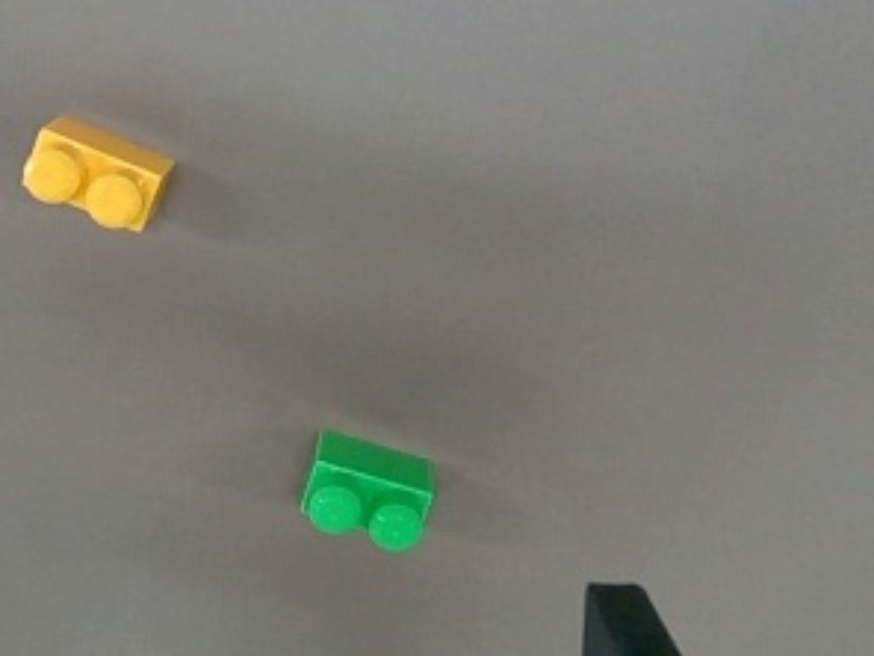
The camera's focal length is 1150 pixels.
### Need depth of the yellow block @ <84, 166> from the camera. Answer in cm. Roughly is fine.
Depth: 55 cm.

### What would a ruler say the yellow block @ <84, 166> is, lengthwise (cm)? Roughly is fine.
6 cm or so.

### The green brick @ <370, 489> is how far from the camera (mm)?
Close to 580 mm.

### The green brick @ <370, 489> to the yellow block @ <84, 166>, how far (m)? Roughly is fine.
About 0.22 m.

